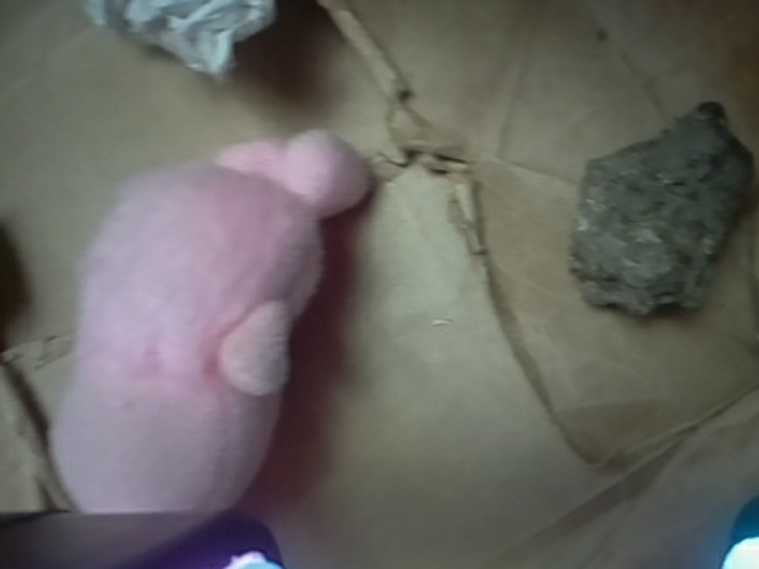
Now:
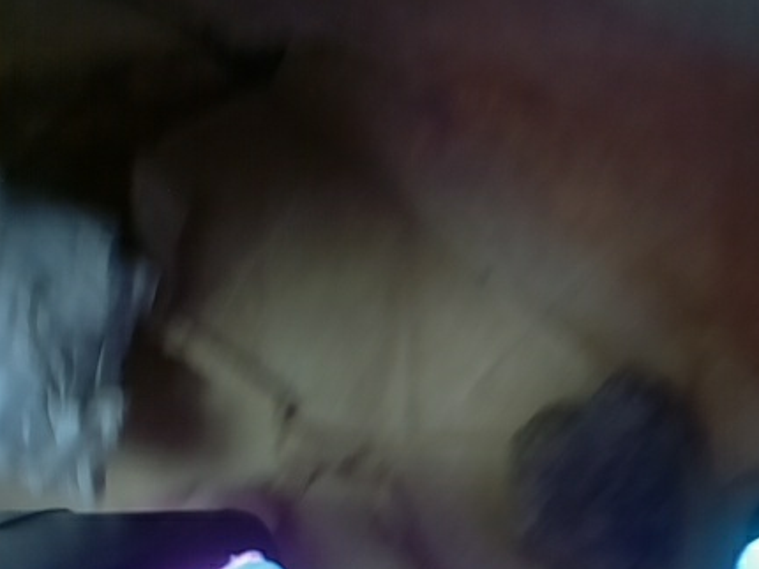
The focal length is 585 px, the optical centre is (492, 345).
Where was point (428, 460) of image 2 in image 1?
[508, 176]
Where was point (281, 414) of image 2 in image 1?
[397, 92]
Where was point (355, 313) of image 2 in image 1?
[481, 32]
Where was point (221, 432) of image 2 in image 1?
[338, 98]
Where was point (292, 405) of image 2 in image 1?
[407, 90]
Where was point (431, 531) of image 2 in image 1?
[494, 236]
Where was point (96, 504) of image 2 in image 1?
[212, 130]
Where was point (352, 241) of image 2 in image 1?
out of view
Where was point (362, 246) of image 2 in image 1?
out of view
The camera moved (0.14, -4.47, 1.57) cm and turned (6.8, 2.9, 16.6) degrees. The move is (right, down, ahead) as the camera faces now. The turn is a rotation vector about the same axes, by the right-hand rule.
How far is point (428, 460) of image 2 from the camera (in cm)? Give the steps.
Same point in image 1: (508, 176)
Lens distortion: small
Corrected for the turn = (508, 176) rotated by (-6.8, -2.9, -16.6) degrees = (441, 255)
Parallax in y = 255 − 460 = -205 px
Pixels from centre = 255 − 345 = -90 px
Depth = (focal length × move down − pixels from centre × move ahead) / parallax = (585 × (-4.47) − (-90) × 1.57) / (-205) = (-2614.95 − (-141.3)) / (-205) = -2473.65 / (-205) = 12.1 cm
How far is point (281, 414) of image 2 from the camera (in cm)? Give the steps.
Same point in image 1: (397, 92)
Lens distortion: small
Corrected for the turn = (397, 92) rotated by (-6.8, -2.9, -16.6) degrees = (314, 207)
Parallax in y = 207 − 414 = -207 px
Pixels from centre = 207 − 345 = -138 px
Depth = (focal length × move down − pixels from centre × move ahead) / parallax = (585 × (-4.47) − (-138) × 1.57) / (-207) = (-2614.95 − (-216.66)) / (-207) = -2398.29 / (-207) = 11.6 cm
